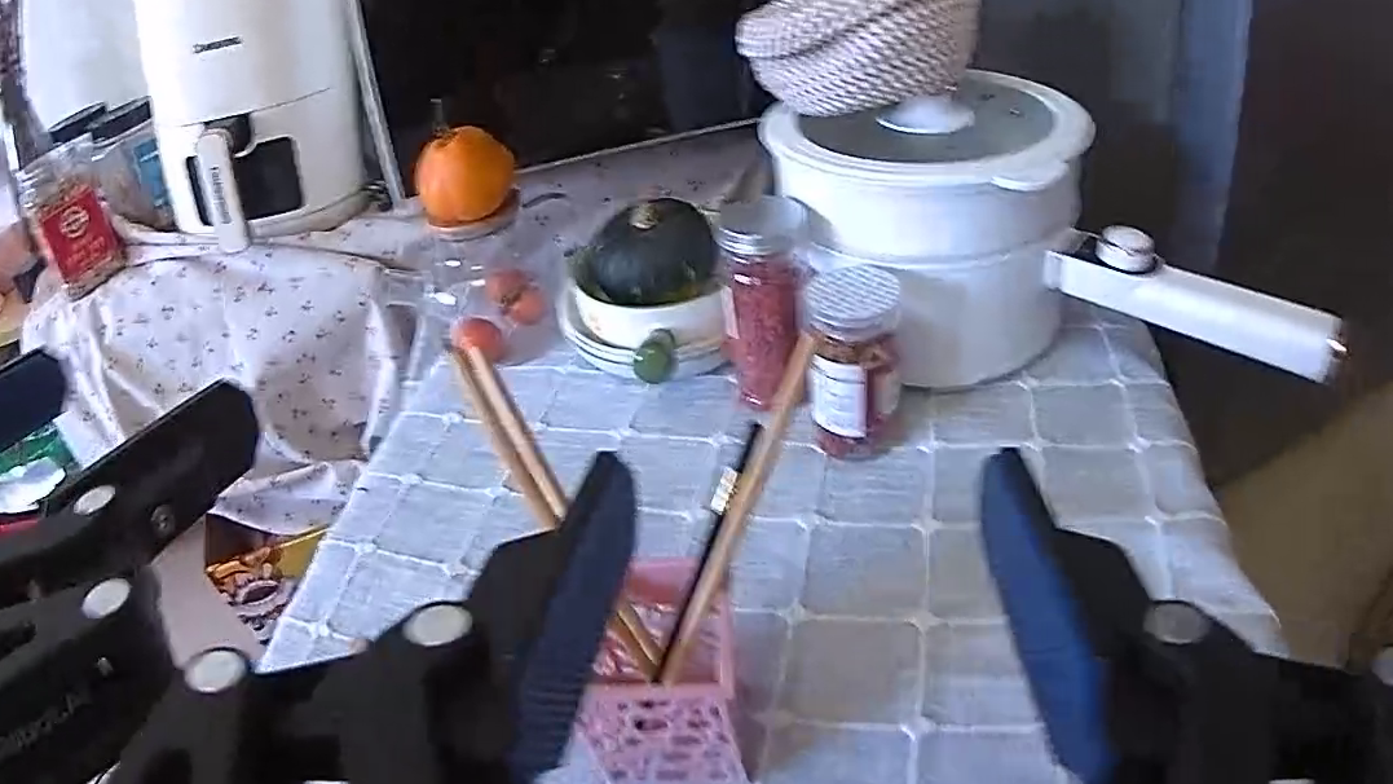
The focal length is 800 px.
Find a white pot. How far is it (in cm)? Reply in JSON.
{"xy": [956, 192], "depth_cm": 48.3}
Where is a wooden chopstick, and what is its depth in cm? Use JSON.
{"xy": [748, 489], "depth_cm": 31.9}
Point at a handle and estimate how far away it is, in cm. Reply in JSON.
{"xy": [216, 162], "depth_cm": 56.2}
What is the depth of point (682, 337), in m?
0.569
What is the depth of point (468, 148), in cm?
56.9
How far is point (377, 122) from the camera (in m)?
0.625
